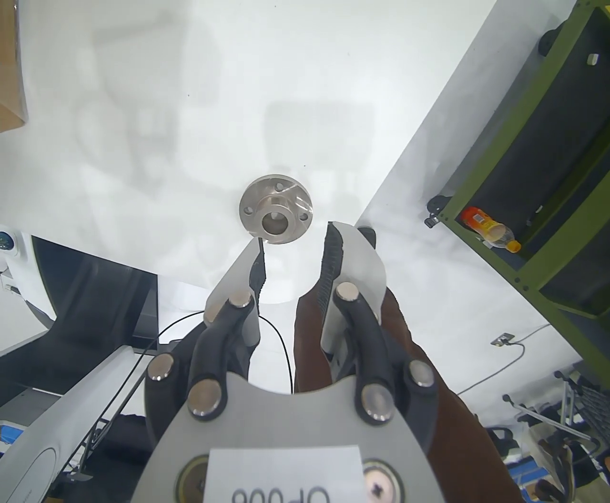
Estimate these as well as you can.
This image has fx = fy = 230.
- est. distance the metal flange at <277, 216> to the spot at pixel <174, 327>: 66 cm
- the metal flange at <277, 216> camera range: 17 cm
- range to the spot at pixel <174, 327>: 67 cm
